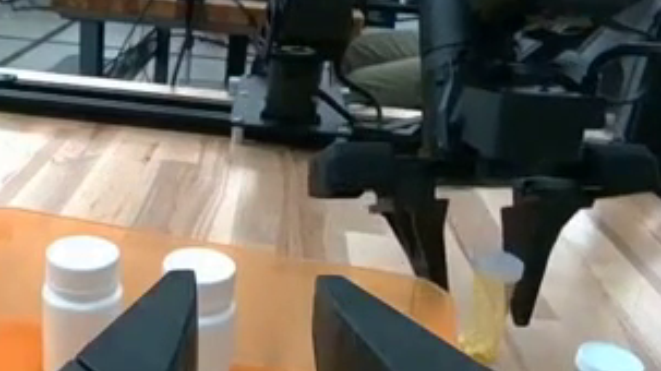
the point at (651, 236) distance from lens ... 25.8 inches
the point at (581, 363) distance from lens ... 13.5 inches
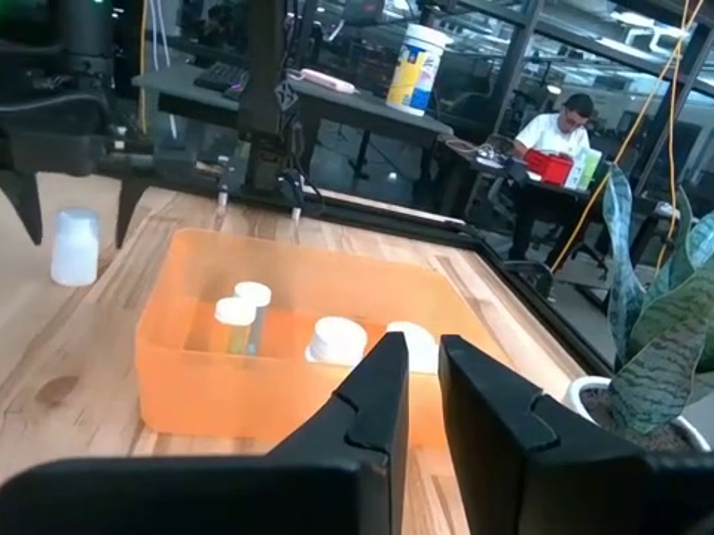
the point at (635, 388) distance from lens ... 11.2 inches
the point at (531, 284) distance from lens ... 27.2 inches
